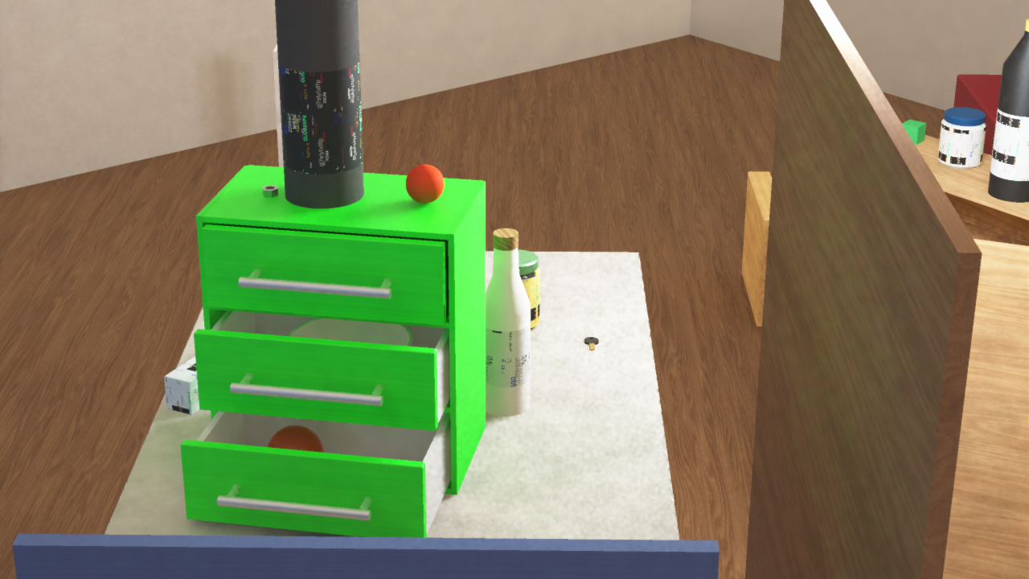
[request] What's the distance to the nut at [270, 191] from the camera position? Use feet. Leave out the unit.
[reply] 6
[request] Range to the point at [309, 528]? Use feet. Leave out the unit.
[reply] 6
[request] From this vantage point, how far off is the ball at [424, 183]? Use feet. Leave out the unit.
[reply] 6
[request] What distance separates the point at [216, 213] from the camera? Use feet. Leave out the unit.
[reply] 6
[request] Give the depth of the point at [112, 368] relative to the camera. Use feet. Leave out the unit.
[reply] 13
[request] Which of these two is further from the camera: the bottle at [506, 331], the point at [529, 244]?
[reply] point at [529, 244]
